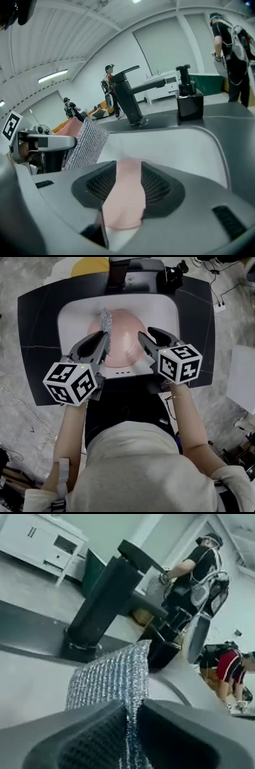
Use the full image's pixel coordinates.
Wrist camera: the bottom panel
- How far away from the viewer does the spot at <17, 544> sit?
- 172.8 centimeters
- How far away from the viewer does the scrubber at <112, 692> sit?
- 13.1 centimeters
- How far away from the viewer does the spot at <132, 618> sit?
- 308.0 centimeters
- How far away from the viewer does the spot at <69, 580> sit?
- 270.3 centimeters
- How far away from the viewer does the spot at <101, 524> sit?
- 246.0 centimeters
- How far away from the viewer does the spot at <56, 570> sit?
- 215.6 centimeters
